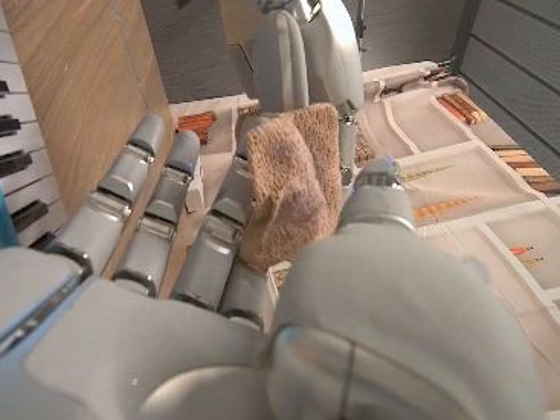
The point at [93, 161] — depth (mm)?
Estimated at 347 mm.

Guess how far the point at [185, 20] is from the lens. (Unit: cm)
It's roughly 181.2 cm from the lens.

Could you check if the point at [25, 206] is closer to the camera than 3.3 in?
No

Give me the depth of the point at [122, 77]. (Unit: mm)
The depth is 495 mm.

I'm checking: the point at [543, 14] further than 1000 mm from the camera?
Yes

